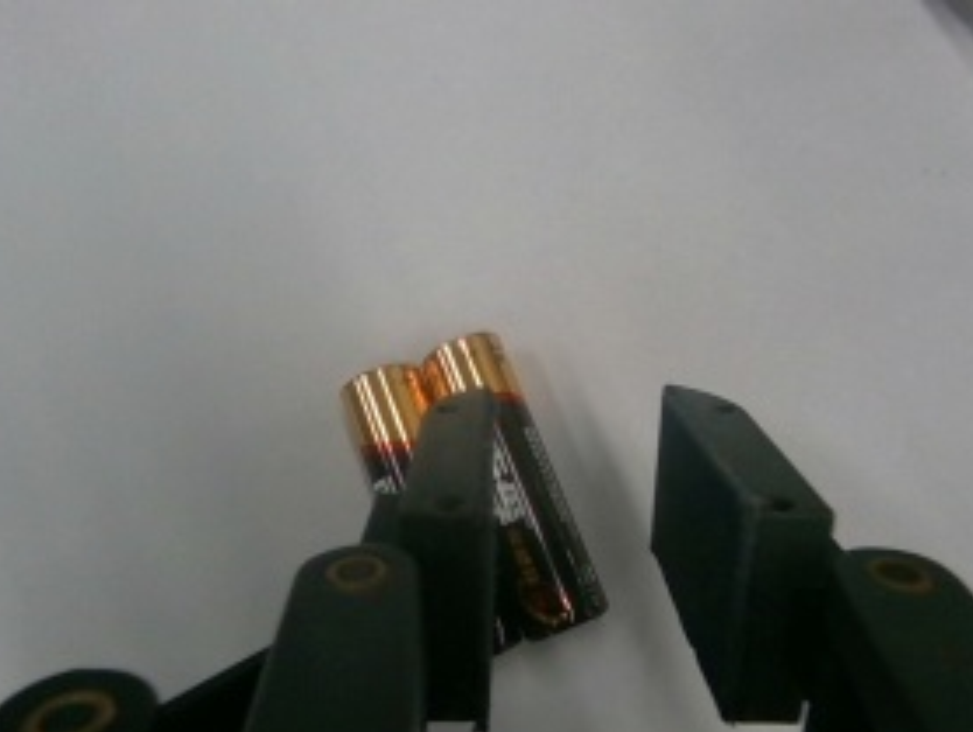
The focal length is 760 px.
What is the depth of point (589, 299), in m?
0.14
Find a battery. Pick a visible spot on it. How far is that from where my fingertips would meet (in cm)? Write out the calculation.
Where the fingertips would meet: pixel (566, 464), depth ≈ 11.2 cm
Battery: pixel (551, 576), depth ≈ 11.5 cm
Forward = object depth - fingertip depth = 11.5 - 11.2 = 0.3 cm
Right of the fingertips ≈ -0.2 cm
Down from the fingertips ≈ 1.7 cm
Distance = sqrt(forward^2 + right^2 + down^2) = sqrt(0.3^2 + (-0.2)^2 + 1.7^2) = 1.7 cm
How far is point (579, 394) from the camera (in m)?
0.14
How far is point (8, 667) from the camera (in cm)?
13.0
